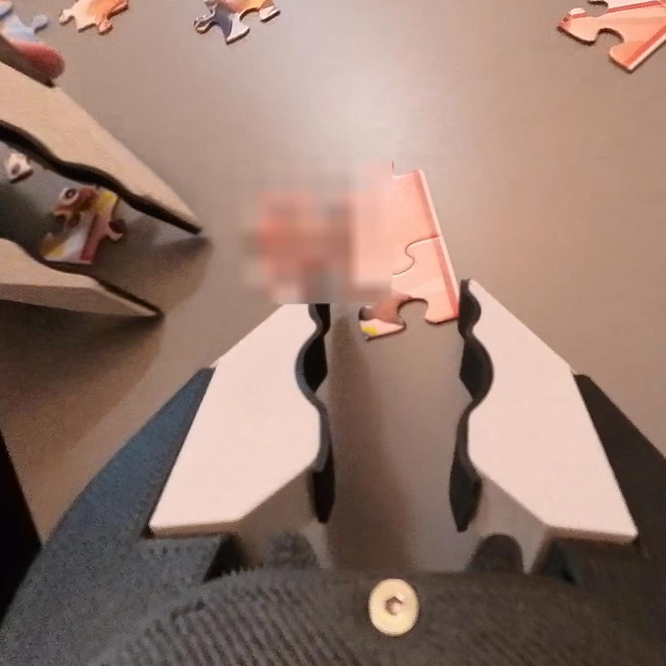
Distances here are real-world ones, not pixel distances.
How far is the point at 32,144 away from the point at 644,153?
22.2cm

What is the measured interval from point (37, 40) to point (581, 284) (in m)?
0.328

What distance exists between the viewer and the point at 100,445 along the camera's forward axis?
18.2 cm

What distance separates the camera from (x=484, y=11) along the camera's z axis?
0.179m

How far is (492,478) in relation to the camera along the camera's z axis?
0.219ft

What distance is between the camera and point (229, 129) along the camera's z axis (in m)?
0.206

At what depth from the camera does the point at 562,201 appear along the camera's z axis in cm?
14.6

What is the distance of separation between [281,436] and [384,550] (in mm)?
82

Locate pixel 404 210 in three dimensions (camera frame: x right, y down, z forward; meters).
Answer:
(0.031, -0.051, 0.166)

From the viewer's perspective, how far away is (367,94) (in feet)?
0.613

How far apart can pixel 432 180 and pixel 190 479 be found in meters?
0.142

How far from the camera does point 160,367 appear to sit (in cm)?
18.3

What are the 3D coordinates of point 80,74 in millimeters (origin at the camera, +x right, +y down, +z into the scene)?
(-135, -143, 249)

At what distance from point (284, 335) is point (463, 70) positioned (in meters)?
0.153

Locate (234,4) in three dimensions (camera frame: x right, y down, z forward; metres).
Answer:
(-0.050, -0.176, 0.226)

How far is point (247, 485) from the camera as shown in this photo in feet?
0.235

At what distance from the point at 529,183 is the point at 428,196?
40 millimetres

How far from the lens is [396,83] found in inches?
7.21
